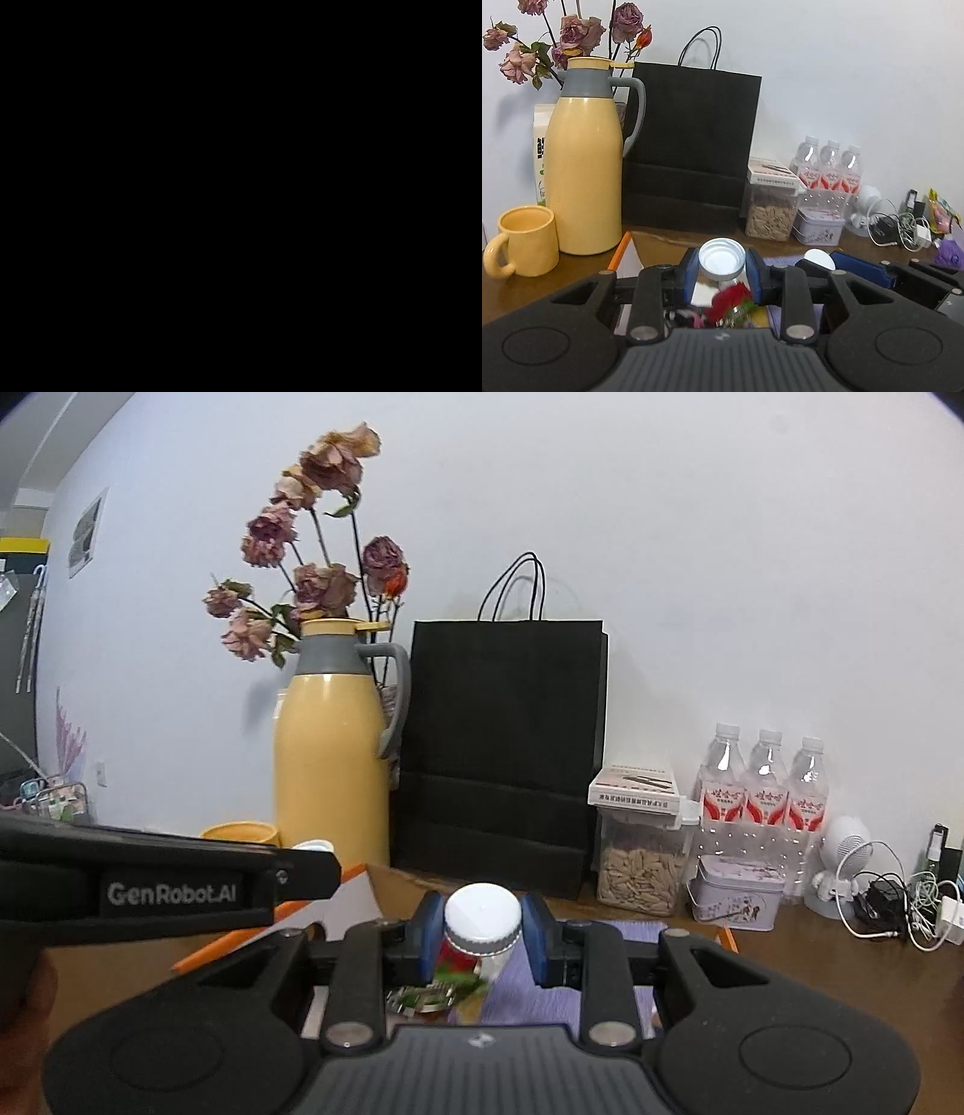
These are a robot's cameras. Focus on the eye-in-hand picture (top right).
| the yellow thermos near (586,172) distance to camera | 14.1 inches |
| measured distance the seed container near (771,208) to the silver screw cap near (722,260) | 15.8 inches |
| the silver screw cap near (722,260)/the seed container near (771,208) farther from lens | the seed container |
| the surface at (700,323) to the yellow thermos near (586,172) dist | 10.6 inches |
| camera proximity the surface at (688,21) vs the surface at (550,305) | the surface at (550,305) |
